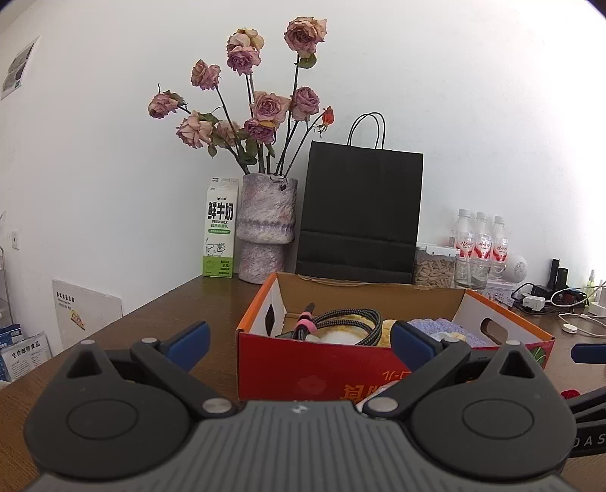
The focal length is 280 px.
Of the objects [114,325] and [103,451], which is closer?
[103,451]

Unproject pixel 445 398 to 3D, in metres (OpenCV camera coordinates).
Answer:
(0.036, 0.036, 0.057)

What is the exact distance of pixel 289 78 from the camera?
2.150ft

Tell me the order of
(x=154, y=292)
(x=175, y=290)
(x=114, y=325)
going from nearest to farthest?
(x=114, y=325) < (x=175, y=290) < (x=154, y=292)

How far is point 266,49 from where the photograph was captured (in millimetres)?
647

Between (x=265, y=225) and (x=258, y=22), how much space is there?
0.64 metres

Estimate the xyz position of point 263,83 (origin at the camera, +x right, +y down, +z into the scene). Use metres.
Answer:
(-0.100, -0.458, 0.663)

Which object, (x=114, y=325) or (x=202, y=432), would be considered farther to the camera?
(x=114, y=325)

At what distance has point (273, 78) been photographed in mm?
659

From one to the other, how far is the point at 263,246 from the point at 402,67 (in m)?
0.62

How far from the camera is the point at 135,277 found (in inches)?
30.17

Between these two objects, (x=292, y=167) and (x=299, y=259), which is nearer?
(x=299, y=259)

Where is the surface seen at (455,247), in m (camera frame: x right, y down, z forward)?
(0.381, -0.015, 0.622)

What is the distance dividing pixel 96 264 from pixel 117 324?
637 millimetres

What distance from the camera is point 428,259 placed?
57.8 cm

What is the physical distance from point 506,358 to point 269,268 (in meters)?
0.56

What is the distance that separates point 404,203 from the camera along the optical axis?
0.56 metres

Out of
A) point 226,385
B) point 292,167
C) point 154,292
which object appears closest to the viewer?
point 226,385

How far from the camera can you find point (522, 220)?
2.097 feet

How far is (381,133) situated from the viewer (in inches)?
25.74

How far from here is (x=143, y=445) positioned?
4.0cm

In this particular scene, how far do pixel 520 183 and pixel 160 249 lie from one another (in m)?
1.07

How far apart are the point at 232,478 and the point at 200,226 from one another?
29.27 inches
